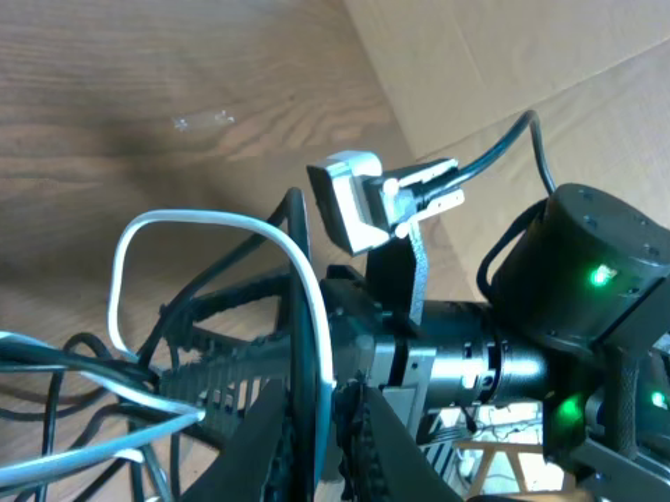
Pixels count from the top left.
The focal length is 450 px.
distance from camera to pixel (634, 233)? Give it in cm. 18.7 cm
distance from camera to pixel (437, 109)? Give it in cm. 84.4 cm
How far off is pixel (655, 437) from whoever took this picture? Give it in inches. 7.7 in
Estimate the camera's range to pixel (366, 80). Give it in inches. 32.7 in
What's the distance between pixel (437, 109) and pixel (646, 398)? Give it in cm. 72.3 cm
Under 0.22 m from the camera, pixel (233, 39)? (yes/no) no
